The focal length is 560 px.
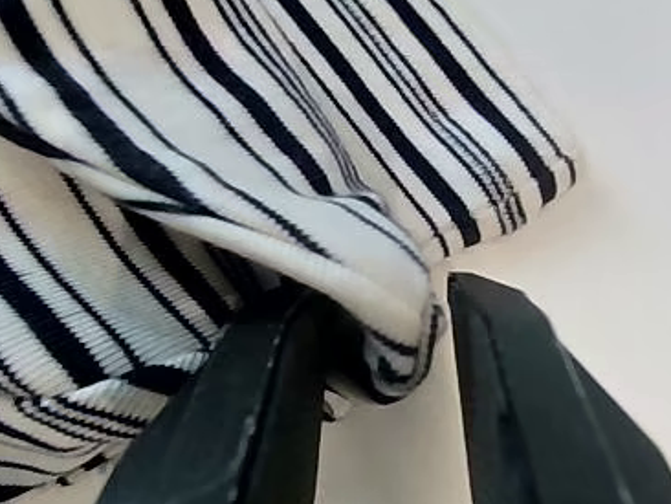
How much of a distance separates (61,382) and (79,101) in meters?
0.041

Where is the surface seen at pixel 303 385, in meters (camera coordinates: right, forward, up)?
(-0.004, 0.072, -0.017)

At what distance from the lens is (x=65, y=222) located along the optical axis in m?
0.088

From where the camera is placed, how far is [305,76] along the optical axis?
0.352 ft

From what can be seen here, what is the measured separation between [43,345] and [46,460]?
0.061 feet

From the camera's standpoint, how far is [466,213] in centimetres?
10.4

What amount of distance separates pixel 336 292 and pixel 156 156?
3.3 cm

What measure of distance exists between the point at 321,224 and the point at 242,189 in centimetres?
1.3

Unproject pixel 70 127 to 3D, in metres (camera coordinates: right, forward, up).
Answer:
(-0.037, 0.084, 0.018)

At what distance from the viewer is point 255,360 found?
68 millimetres

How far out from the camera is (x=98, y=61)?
8.9cm

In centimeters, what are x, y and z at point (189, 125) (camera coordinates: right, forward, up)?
(-2.2, 9.0, 2.0)

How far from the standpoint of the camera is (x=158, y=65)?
0.093 m

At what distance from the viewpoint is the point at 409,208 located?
0.340 feet

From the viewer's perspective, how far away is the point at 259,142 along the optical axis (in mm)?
93

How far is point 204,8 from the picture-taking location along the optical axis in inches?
4.01

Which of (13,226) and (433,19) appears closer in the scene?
(13,226)

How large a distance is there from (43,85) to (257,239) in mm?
39

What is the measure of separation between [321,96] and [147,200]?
42mm
